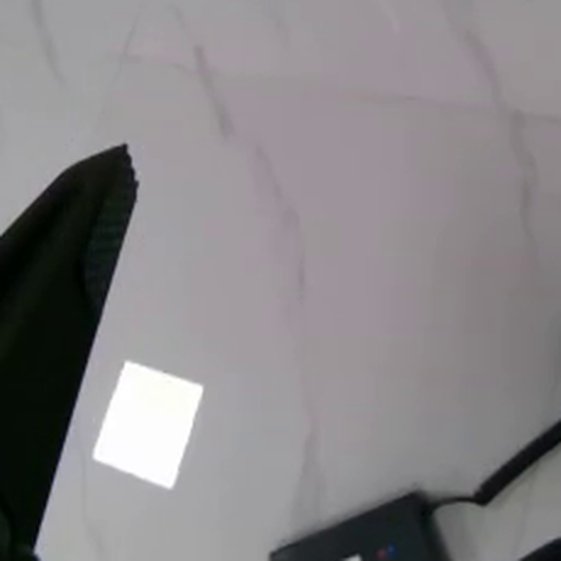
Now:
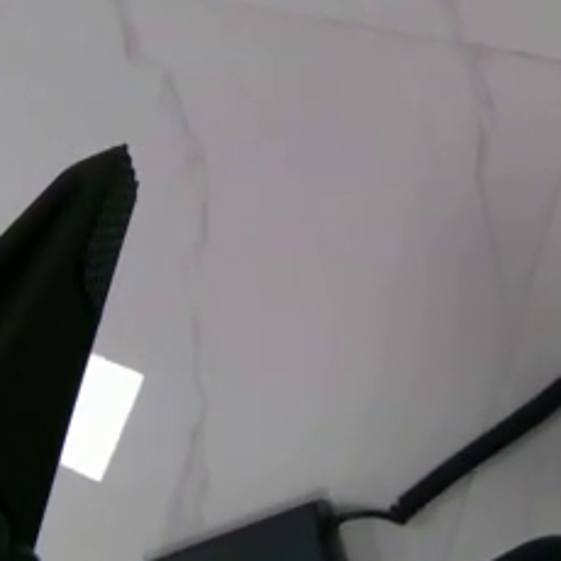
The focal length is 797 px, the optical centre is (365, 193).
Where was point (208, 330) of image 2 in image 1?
[312, 359]
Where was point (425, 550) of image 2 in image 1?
[504, 527]
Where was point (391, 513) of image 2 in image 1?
[475, 497]
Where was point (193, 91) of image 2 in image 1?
[281, 160]
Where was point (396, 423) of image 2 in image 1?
[472, 426]
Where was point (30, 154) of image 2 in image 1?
[147, 219]
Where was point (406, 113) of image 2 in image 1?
[461, 172]
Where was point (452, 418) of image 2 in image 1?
[517, 420]
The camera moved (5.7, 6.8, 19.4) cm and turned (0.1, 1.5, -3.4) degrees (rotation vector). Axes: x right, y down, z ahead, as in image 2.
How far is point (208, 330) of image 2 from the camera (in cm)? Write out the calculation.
In image 1: (312, 359)
Lens distortion: small
With the camera's turn undone = (312, 359) rotated by (-0.1, -1.5, 3.4) degrees = (281, 357)
Parallax in x = 281 - 208 = 73 px
Pixels from centre = 281 - 365 = -84 px
Depth = (focal length · move right - pixels from centre · move ahead) / parallax = (797 · 5.7 - (-84) · 19.4) / 73 = (4542.9 - (-1629.6)) / 73 = 6172.5 / 73 = 84.6 cm
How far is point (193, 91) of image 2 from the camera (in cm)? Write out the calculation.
In image 1: (281, 160)
Lens distortion: small
With the camera's turn undone = (281, 160) rotated by (-0.1, -1.5, 3.4) degrees = (262, 156)
Parallax in x = 262 - 193 = 69 px
Pixels from centre = 262 - 365 = -103 px
Depth = (focal length · move right - pixels from centre · move ahead) / parallax = (797 · 5.7 - (-103) · 19.4) / 69 = (4542.9 - (-1998.2)) / 69 = 6541.1 / 69 = 94.8 cm
